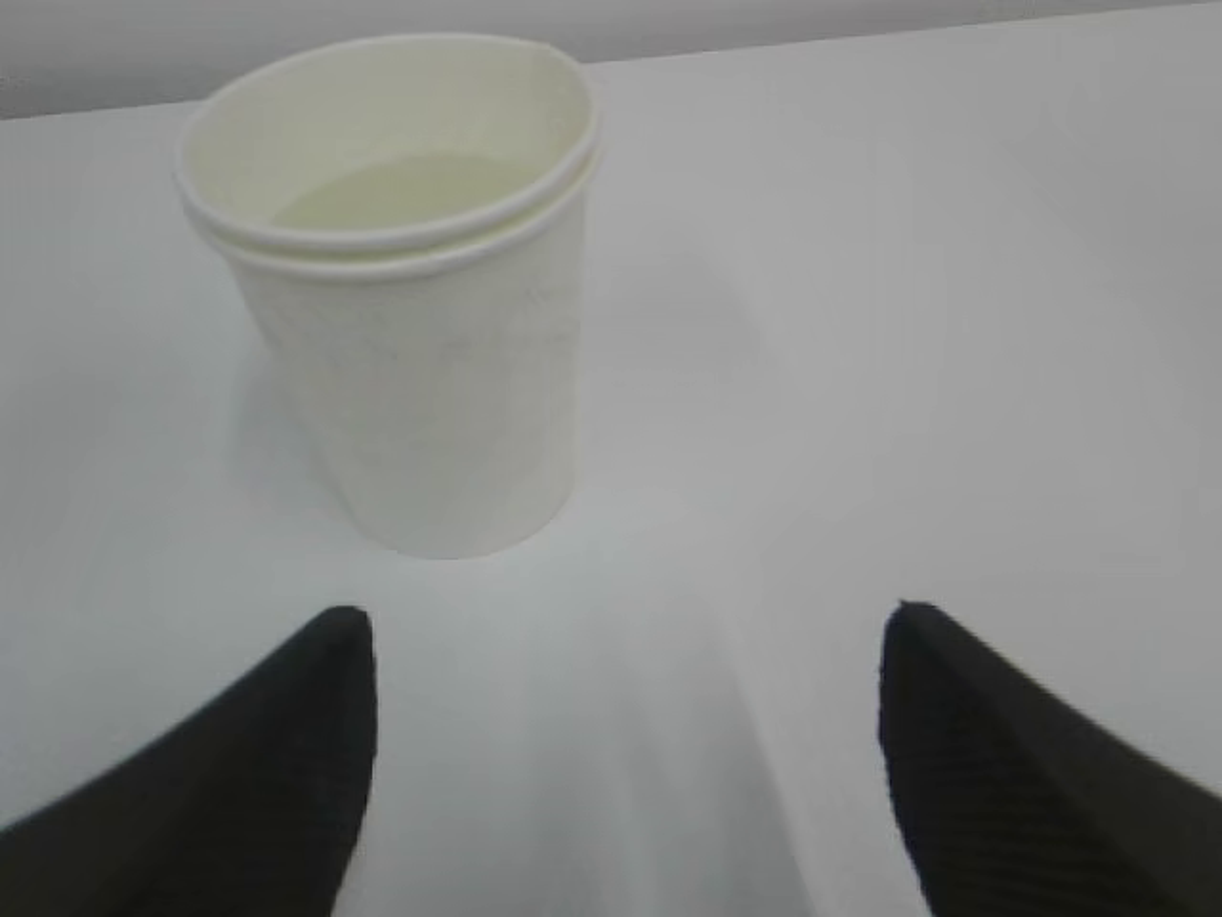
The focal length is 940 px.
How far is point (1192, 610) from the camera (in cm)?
18.9
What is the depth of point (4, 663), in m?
0.183
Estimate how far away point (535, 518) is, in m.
0.202
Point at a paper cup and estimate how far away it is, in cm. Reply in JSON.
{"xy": [422, 339], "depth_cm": 15.0}
